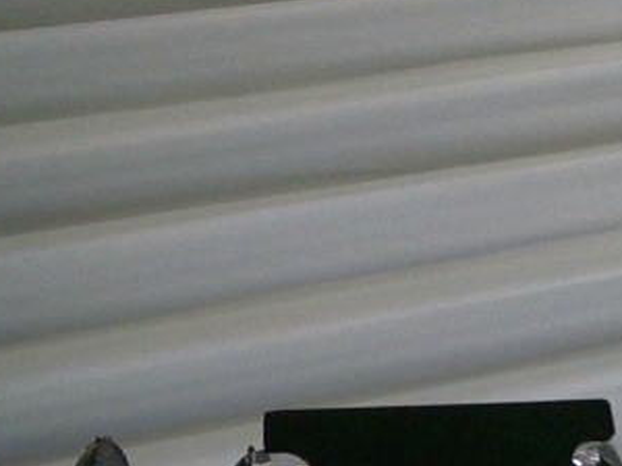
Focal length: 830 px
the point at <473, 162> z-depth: 1076 millimetres
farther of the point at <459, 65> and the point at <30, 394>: the point at <459, 65>
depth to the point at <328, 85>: 1065 millimetres
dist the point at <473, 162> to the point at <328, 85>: 210 millimetres
